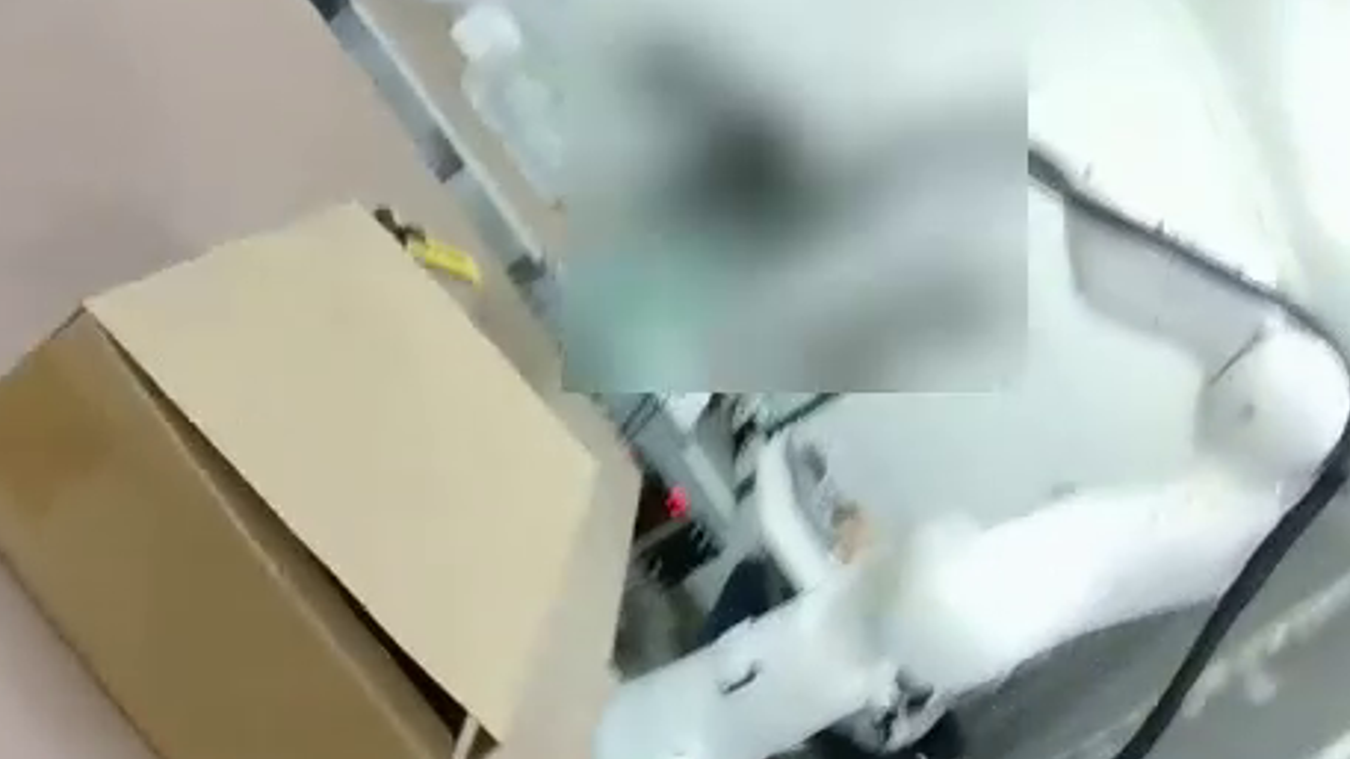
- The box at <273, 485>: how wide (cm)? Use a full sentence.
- Side to side, the width of the box at <273, 485> is about 18.2 cm.
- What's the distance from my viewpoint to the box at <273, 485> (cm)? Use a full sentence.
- Seen from the camera, the box at <273, 485> lies at a depth of 31.3 cm.
